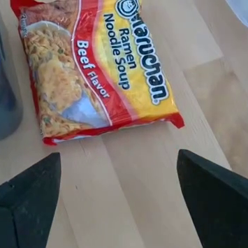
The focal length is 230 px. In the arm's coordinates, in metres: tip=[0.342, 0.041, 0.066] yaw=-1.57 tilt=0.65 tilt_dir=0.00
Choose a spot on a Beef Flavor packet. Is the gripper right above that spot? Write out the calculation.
Beef Flavor packet: at (96, 66)
Spot straight below the gripper: (109, 175)
Error right in the picture ≈ -0.010 m
Error up in the picture ≈ 0.080 m
Picture right, in the arm's axes = (cos(yaw), sin(yaw)) = (cos(-1.57), sin(-1.57)) = (0.001, -1.000)
Picture up, in the arm's axes = (-sin(yaw), cos(yaw)) = (1.000, 0.001)
Move = error right × picture right + error up × picture up = -0.010 × (0.001, -1.000) + 0.080 × (1.000, 0.001) = (0.080, 0.010) m
Goal = tip + move = (0.342, 0.041) + (0.080, 0.010) = (0.422, 0.051) m
Length of the move = √(0.080² + 0.010²) = 0.081 m
Lined up (within 0.02 m)? 0.081 ≥ 0.02, so no
